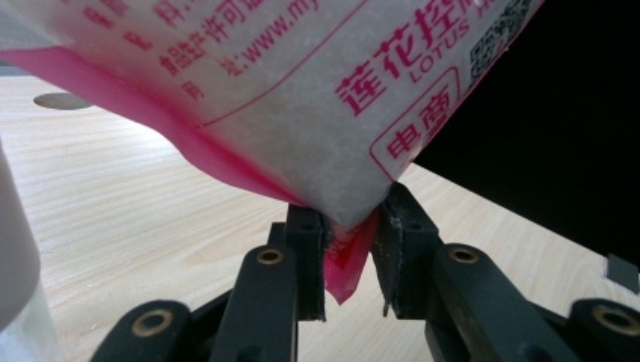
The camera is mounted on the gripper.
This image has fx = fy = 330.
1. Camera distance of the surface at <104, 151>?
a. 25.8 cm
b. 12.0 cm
a
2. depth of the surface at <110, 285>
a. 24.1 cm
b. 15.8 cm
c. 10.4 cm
b
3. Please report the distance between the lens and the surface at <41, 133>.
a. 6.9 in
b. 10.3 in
b
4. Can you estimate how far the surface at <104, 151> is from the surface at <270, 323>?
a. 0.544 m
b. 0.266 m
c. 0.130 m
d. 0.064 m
b
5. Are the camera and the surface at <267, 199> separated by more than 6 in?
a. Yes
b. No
a
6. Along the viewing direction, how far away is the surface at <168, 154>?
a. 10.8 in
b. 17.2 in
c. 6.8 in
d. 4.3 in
a
